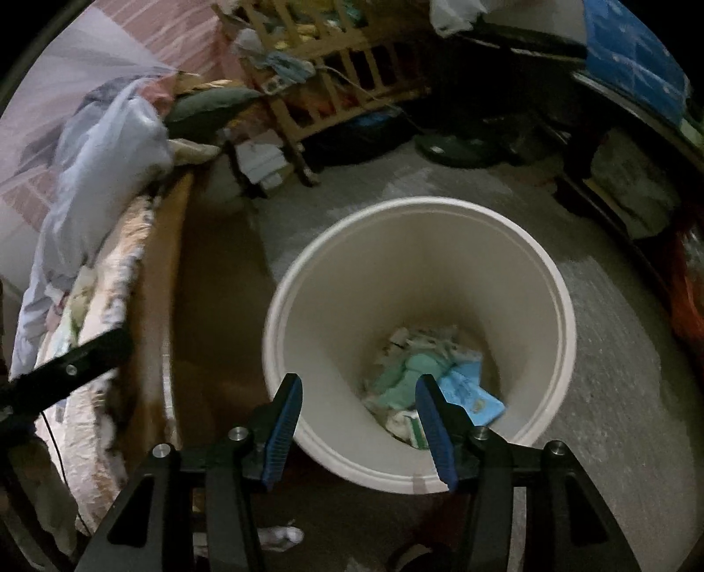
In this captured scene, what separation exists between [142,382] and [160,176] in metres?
0.371

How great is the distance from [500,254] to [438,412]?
0.207 meters

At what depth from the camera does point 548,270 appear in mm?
183

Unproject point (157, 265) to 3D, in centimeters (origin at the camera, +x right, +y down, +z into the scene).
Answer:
(-20.2, -4.7, 22.3)

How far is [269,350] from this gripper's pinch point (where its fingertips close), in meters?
0.126

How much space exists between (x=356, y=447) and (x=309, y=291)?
15.9 centimetres

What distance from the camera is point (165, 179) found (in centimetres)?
34.5

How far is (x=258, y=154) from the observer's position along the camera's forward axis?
890 millimetres

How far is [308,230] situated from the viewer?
2.770ft

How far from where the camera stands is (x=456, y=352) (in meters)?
0.361

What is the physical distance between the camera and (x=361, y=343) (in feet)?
1.274

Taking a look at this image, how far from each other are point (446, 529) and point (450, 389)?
0.964 feet

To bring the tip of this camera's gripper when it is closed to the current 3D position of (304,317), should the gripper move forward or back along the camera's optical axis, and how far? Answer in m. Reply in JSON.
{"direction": "forward", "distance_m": 0.147}

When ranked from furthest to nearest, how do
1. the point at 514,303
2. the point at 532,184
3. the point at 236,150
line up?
the point at 236,150, the point at 532,184, the point at 514,303

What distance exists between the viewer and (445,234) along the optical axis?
272mm

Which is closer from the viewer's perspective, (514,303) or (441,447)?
(441,447)

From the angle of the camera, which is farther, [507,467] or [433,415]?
[433,415]

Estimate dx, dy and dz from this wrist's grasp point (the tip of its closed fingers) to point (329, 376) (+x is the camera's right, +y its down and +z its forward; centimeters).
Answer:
(-3.1, 4.0, 18.4)

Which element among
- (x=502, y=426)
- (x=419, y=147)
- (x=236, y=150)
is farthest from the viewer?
(x=236, y=150)

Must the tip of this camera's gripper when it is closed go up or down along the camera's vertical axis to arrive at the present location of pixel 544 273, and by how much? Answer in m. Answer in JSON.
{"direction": "up", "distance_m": 0.069}

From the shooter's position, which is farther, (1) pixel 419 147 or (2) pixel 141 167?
(1) pixel 419 147

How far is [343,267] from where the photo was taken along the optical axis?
29.5 centimetres

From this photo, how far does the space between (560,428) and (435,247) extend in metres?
0.447

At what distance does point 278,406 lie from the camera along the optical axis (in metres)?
0.094

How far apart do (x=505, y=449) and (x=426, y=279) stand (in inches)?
11.42

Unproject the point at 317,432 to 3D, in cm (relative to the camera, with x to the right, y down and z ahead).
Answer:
(-2.9, 9.5, 19.6)

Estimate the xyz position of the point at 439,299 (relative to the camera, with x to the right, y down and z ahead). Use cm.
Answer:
(12.2, -1.7, 37.4)
